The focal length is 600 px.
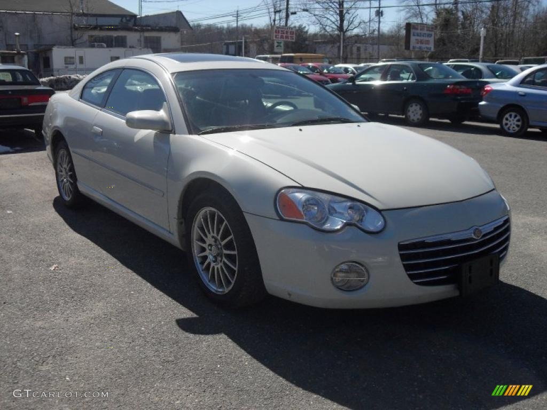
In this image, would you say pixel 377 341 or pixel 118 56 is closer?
pixel 377 341

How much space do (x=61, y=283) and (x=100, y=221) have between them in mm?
1545

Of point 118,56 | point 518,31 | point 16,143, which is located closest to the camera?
point 16,143

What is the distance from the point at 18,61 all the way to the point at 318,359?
30394 millimetres

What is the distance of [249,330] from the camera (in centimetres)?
342

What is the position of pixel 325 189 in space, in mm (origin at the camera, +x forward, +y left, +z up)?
(3193, -275, 84)

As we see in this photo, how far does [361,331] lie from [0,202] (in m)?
4.53

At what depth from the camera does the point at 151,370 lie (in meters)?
3.00

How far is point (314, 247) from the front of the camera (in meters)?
3.06

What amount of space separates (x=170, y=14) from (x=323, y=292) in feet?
228

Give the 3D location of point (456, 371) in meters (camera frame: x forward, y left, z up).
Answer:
(2.98, -0.91, -0.83)

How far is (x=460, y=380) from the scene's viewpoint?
290 centimetres

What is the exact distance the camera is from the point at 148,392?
2.80 metres

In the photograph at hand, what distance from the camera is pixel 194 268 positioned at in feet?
12.8

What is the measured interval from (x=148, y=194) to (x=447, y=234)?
2.11 m

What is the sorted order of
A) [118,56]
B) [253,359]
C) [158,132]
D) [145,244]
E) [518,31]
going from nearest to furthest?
1. [253,359]
2. [158,132]
3. [145,244]
4. [118,56]
5. [518,31]

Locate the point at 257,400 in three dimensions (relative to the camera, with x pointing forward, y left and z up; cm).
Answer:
(275, 8, -90)

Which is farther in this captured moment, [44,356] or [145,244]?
[145,244]

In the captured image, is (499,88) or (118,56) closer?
(499,88)

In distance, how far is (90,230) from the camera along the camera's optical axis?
5.34 meters

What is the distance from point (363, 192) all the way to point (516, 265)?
1.91 metres

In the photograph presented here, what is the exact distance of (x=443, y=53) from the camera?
5516 cm

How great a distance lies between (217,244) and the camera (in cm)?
366
